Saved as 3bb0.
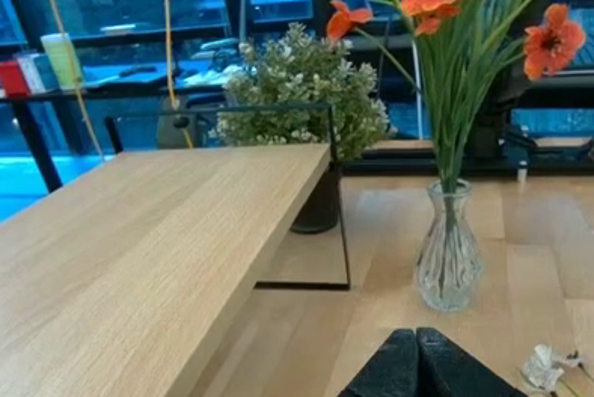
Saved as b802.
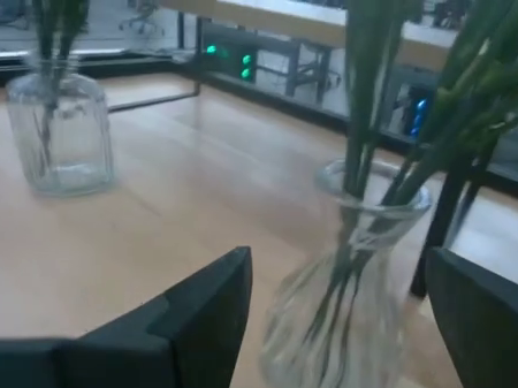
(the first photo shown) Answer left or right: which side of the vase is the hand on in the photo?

left

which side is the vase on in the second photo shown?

left

